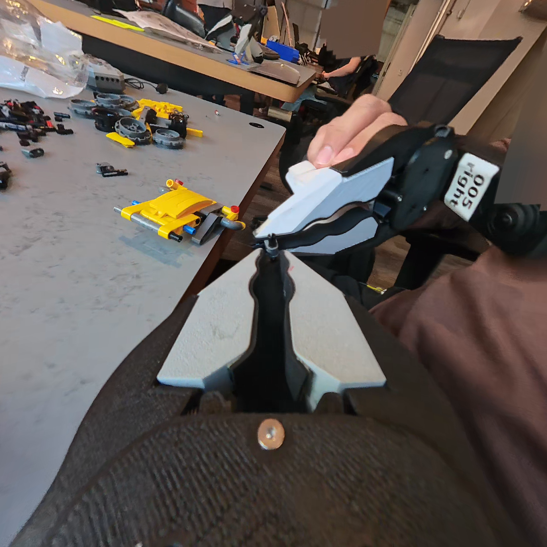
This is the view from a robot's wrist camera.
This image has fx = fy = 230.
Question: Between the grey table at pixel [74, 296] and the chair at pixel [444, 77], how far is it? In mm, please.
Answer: 1328

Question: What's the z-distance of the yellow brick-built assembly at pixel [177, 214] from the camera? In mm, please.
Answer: 174

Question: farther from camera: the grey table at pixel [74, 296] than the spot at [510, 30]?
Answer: No.

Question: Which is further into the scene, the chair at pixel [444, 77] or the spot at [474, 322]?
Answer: chair at pixel [444, 77]

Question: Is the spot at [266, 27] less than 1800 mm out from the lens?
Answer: No.

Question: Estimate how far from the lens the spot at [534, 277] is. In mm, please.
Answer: 148

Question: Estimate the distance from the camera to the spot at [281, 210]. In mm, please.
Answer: 146

